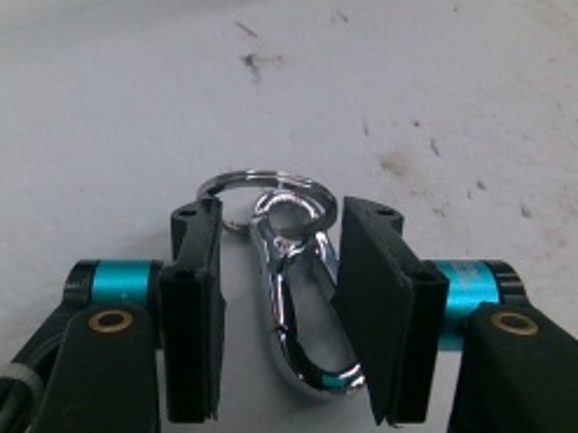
Please report the distance between the lens and the silver carabiner clip seen at x=300, y=307. Give it in centimetres. Digits only. -> 10.2
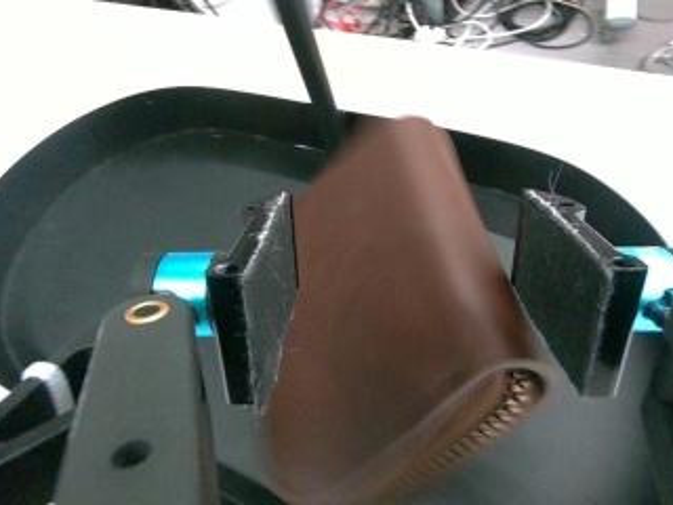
Please report the distance between the lens and the surface at x=409, y=106. Give it in centimetres. Digits only. -> 23.9
